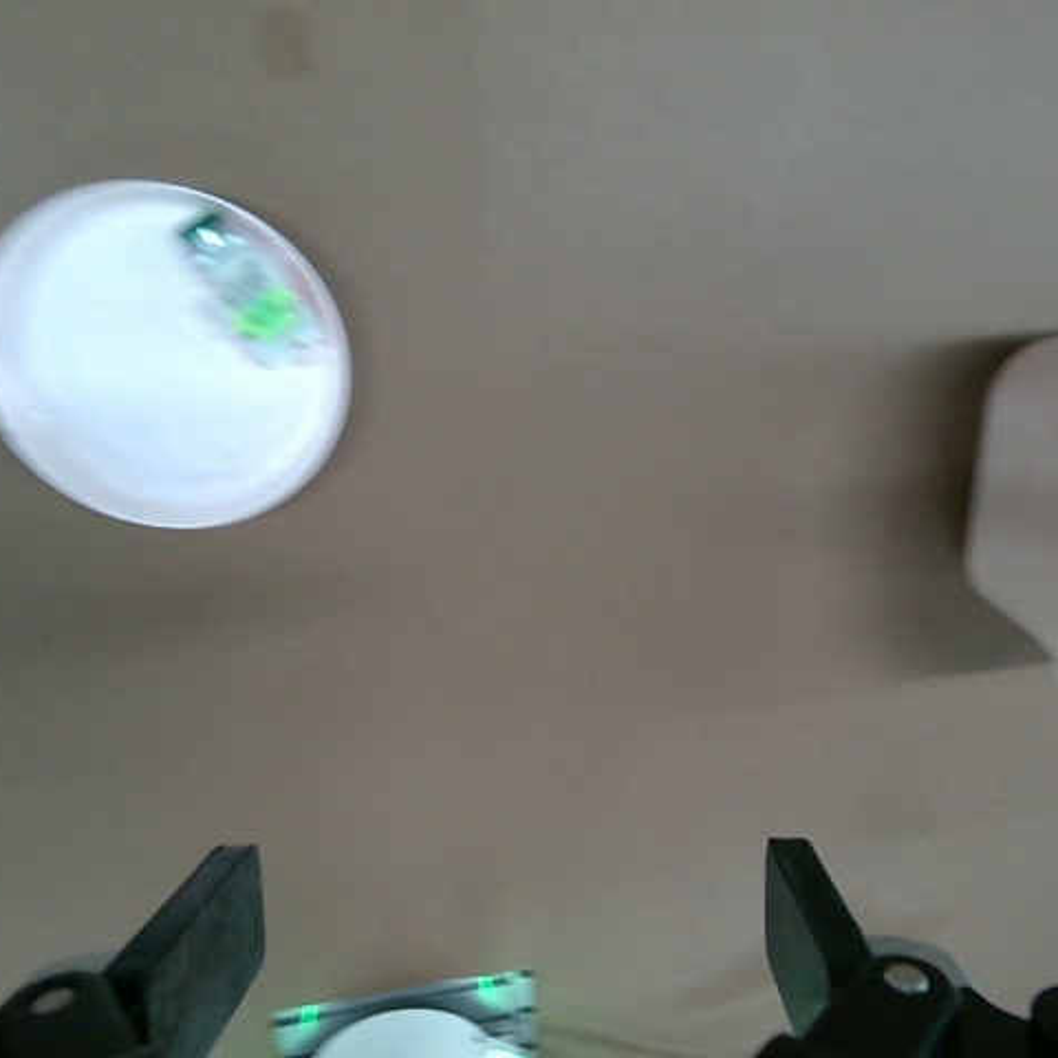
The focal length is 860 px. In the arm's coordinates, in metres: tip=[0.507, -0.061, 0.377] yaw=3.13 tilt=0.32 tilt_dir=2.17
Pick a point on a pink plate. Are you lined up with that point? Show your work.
Pink plate: pixel (126, 430)
Spot straight below the gripper: (439, 434)
Gap right in the picture: about -0.174 m
Gap up in the picture: about 0.014 m
Picture right, in the arm's axes = (cos(yaw), sin(yaw)) = (cos(3.13), sin(3.13)) = (-1.000, 0.012)
Picture up, in the arm's axes = (-sin(yaw), cos(yaw)) = (-0.012, -1.000)
Move = gap right * picture right + gap up * picture up = -0.174 * (-1.000, 0.012) + 0.014 * (-0.012, -1.000) = (0.174, -0.016) m
Target = tip + move = (0.507, -0.061) + (0.174, -0.016) = (0.681, -0.077) m
Length of the move = sqrt(0.174^2 + (-0.016)^2) = 0.175 m
Lined up (within 0.02 m)? 0.175 >= 0.02, so no
